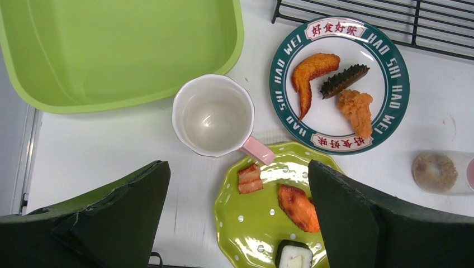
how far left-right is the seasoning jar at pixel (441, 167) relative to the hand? right by 264mm
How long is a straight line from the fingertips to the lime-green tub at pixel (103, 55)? around 327mm
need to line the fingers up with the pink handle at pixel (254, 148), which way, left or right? right
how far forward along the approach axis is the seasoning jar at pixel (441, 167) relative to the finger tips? around 89mm
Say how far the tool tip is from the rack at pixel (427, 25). around 415mm
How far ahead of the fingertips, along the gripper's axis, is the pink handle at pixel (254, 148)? around 71mm
